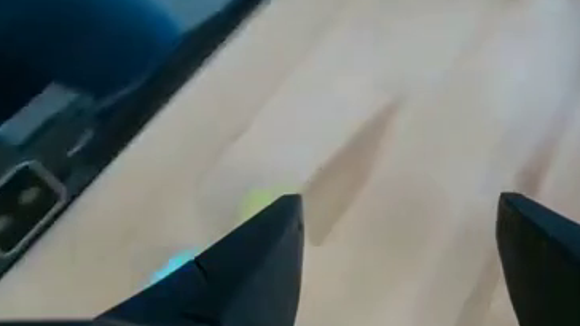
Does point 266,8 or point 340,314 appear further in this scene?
point 266,8

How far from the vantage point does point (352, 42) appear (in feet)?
1.17

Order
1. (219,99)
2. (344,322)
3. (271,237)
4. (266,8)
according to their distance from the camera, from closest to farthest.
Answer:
(271,237) < (344,322) < (219,99) < (266,8)

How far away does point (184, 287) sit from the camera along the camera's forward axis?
0.07 m

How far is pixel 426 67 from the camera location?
1.129ft

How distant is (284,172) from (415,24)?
0.488ft

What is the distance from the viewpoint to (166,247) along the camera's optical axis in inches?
11.74

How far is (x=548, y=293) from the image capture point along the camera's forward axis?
8.0cm

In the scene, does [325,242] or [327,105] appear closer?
[325,242]

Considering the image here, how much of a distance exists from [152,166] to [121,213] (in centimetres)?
3.2

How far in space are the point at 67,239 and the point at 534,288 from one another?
27.3 cm

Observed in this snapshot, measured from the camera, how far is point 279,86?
1.124 ft

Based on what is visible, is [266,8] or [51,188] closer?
[51,188]

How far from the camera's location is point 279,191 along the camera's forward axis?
0.31m

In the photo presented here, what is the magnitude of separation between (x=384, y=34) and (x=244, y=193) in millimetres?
151

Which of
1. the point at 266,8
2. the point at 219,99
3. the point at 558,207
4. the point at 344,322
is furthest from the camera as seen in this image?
the point at 266,8

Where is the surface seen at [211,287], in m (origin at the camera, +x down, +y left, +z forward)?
(0.016, 0.010, 0.070)

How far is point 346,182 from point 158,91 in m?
0.13

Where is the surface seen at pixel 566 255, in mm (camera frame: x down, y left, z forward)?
(14, -41, 73)

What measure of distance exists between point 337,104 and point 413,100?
0.05m

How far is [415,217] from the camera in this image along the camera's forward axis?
0.30 meters

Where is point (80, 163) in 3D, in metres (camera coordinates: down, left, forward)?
(-0.001, 0.117, 0.311)

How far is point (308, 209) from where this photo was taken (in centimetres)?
30.3
